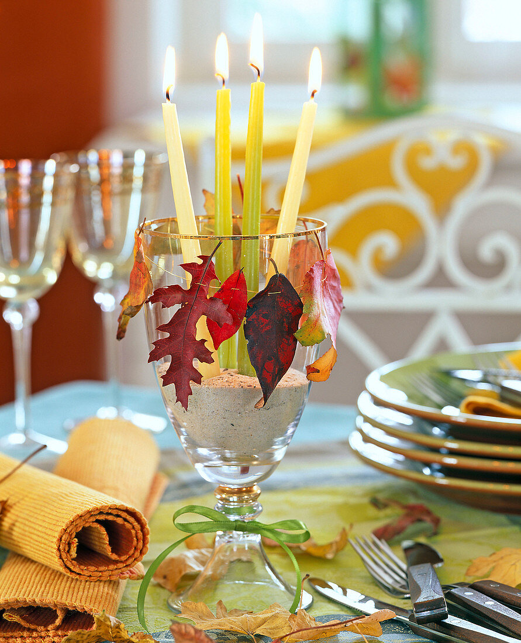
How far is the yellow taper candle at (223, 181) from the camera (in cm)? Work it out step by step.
Edge pixels: (219, 35), (227, 368)
Actual span ≈ 16.7 cm
Span in pixels = √((227 − 219)² + (368 − 35)²) = 333 px
Focal length ≈ 1900 px
Distance from the camera = focal length × actual span ÷ span in pixels = 1900 × 16.7 ÷ 333 = 95.3 cm
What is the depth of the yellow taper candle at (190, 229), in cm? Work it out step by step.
Edge pixels: (165, 58), (210, 377)
Actual span ≈ 16.0 cm
Span in pixels = √((210 − 165)² + (377 − 58)²) = 322 px
Distance from the camera = focal length × actual span ÷ span in pixels = 1900 × 16.0 ÷ 322 = 94.4 cm
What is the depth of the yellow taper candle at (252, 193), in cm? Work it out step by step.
Edge pixels: (259, 13), (245, 375)
Actual span ≈ 18.0 cm
Span in pixels = √((259 − 245)² + (375 − 13)²) = 362 px
Distance from the camera = focal length × actual span ÷ span in pixels = 1900 × 18.0 ÷ 362 = 94.5 cm
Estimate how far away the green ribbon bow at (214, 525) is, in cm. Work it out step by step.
Edge pixels: (140, 584), (301, 583)
Actual span ≈ 8.2 cm
Span in pixels = √((301 − 140)² + (584 − 583)²) = 161 px
Distance from the camera = focal length × actual span ÷ span in pixels = 1900 × 8.2 ÷ 161 = 96.8 cm
